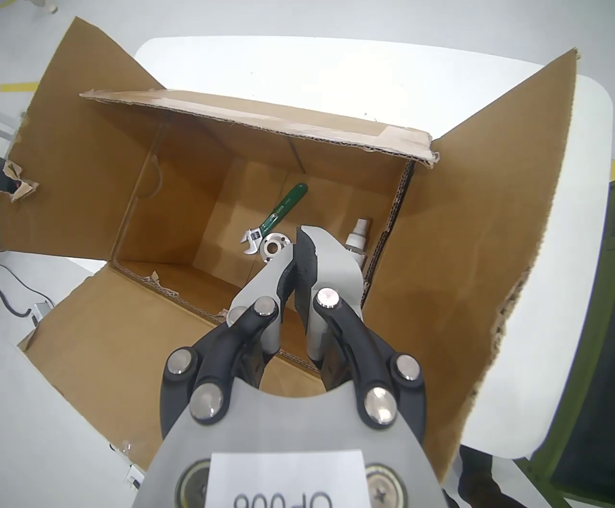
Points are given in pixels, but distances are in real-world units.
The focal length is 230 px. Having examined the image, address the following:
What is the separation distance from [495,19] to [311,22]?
37.0cm

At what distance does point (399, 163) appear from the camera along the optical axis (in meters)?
0.248

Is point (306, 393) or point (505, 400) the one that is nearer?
point (306, 393)

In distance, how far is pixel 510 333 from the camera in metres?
0.295

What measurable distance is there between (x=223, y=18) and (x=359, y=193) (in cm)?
63.0

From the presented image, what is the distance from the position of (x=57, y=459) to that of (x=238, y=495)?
7.342 ft

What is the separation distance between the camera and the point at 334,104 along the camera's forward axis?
1.294 feet

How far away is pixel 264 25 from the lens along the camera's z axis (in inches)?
20.11

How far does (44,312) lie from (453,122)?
212.8cm

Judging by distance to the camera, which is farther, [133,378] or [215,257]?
[215,257]

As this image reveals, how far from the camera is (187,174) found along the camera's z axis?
346 millimetres

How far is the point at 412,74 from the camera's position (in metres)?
0.361

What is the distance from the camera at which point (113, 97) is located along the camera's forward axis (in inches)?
7.66

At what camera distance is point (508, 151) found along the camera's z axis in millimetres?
114

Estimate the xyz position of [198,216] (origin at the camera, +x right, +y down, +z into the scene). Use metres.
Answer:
(-0.170, -0.057, 0.398)

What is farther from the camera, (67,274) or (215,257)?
(67,274)

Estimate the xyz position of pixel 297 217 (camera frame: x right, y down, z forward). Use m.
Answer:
(0.000, -0.055, 0.390)
